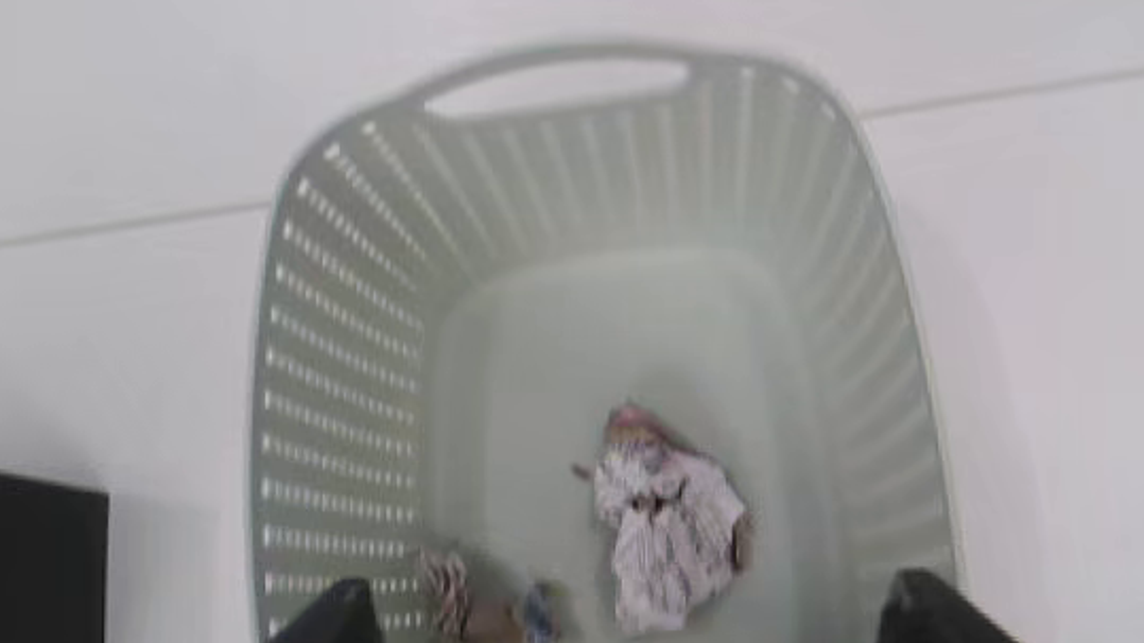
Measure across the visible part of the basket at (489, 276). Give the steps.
Physical size ≈ 15.9 cm
Edge pixels: (253, 492), (943, 484)
Size in the image = √((943 − 253)² + (492 − 484)²) = 690 px
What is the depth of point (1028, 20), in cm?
34.7
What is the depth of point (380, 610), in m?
0.29
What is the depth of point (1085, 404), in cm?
31.6
